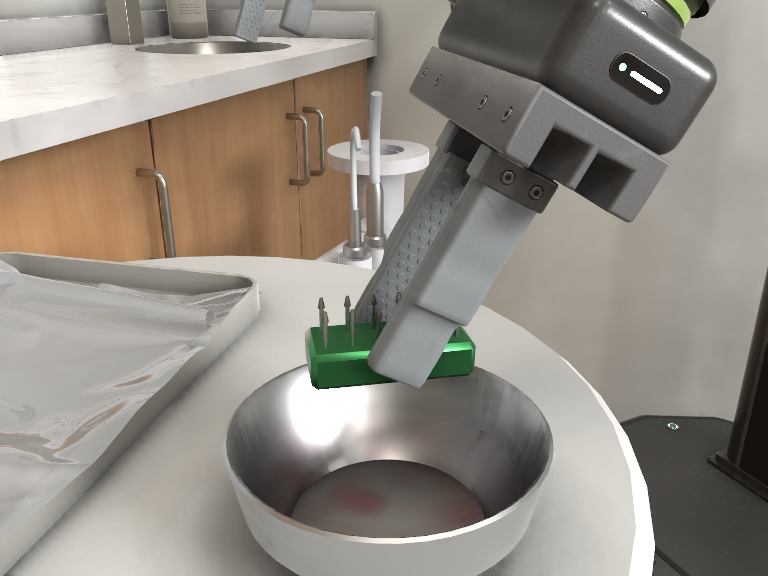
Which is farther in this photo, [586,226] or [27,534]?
[586,226]

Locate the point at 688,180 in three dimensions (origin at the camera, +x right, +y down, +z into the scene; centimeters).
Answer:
(55.6, -19.6, 132.4)

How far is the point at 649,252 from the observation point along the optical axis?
1395 mm

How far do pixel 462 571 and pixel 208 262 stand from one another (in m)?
0.38

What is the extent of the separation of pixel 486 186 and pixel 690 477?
3.574 ft

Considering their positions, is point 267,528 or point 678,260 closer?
point 267,528

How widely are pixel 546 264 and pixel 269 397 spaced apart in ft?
4.05

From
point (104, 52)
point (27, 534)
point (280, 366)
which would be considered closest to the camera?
point (27, 534)

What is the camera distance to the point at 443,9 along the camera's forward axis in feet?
4.42

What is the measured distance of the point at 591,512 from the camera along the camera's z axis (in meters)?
0.29

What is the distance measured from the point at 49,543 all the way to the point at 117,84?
2.066 ft

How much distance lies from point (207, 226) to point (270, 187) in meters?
0.18

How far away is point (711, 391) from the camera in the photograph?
1.46m

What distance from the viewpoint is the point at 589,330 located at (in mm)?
1493

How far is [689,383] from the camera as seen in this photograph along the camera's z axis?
1.47 metres

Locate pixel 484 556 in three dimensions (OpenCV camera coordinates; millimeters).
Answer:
(32, 86, 231)

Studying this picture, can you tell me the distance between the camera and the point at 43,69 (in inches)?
36.54

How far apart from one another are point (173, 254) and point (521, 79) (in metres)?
0.68

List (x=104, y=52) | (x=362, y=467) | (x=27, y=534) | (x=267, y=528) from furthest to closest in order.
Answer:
(x=104, y=52), (x=362, y=467), (x=27, y=534), (x=267, y=528)

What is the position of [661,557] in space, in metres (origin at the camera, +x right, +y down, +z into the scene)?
(0.381, 0.370, 0.994)

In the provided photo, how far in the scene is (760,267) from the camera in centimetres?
134.1

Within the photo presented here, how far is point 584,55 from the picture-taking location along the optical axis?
183 mm
